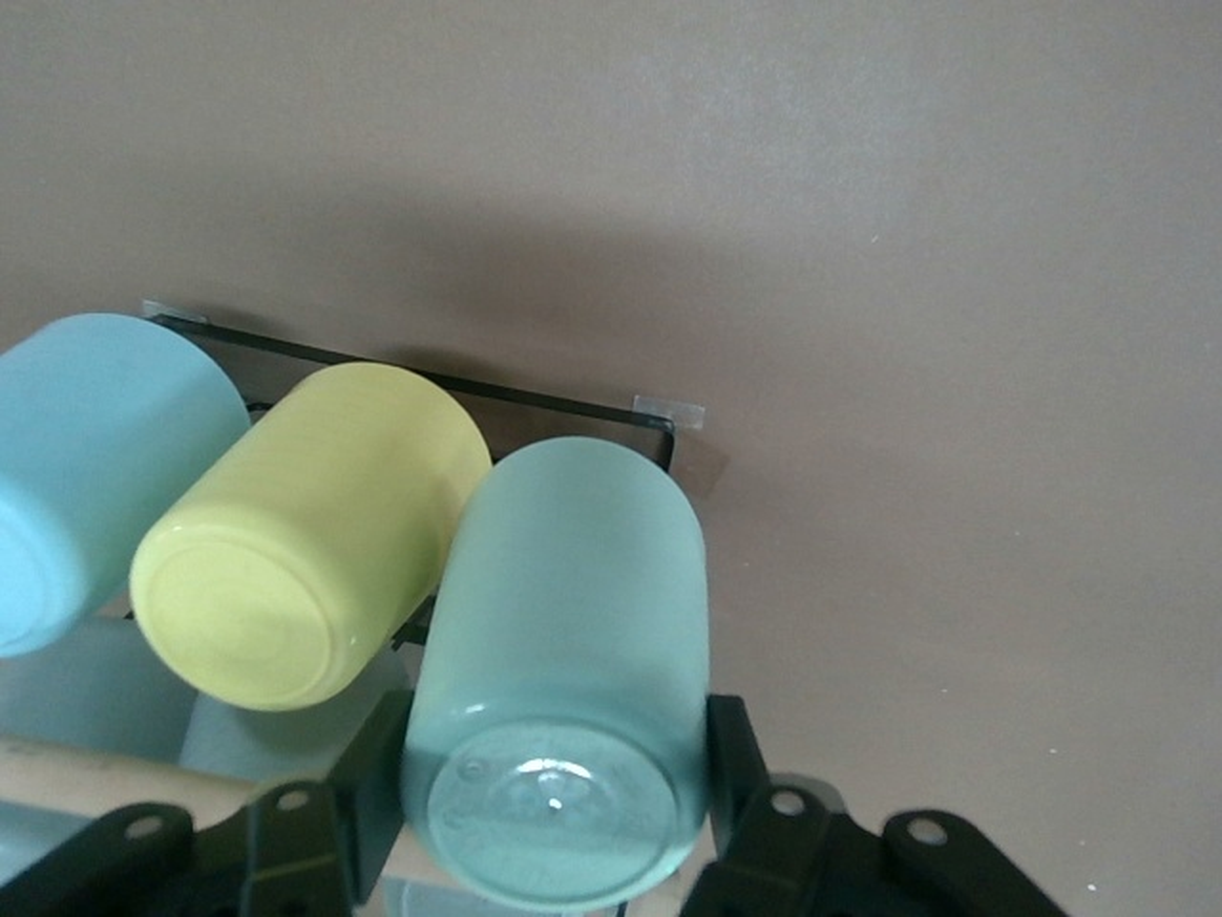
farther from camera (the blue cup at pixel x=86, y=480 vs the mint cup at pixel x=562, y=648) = The blue cup
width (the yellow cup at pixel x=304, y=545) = 61 millimeters
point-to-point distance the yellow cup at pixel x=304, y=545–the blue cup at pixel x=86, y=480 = 66 millimeters
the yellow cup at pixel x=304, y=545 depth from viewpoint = 161 millimeters
